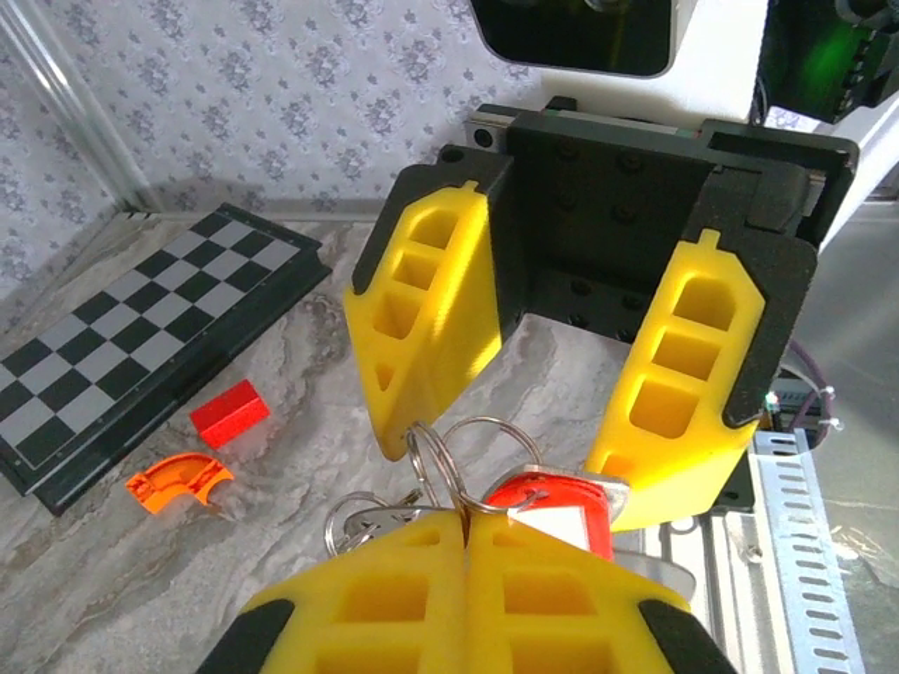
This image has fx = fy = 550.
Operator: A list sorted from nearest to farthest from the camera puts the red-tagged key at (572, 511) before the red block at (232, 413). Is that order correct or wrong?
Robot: Correct
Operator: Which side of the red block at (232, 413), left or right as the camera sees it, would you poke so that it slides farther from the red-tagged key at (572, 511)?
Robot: Right
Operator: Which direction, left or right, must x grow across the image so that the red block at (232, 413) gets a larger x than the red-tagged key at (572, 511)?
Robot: Left
